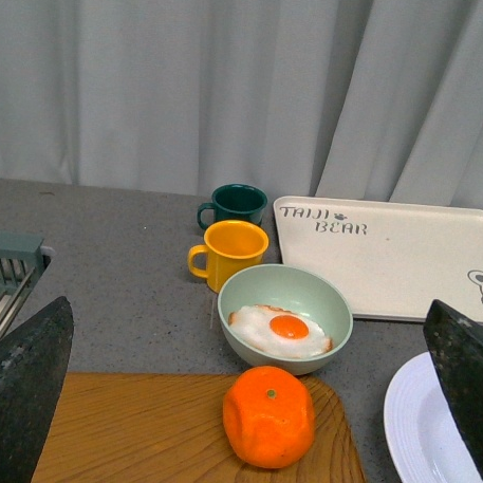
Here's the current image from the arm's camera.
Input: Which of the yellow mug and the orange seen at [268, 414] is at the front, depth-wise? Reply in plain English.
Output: Depth-wise, of the yellow mug and the orange seen at [268, 414], the nearer is the orange.
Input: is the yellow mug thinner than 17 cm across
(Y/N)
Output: Y
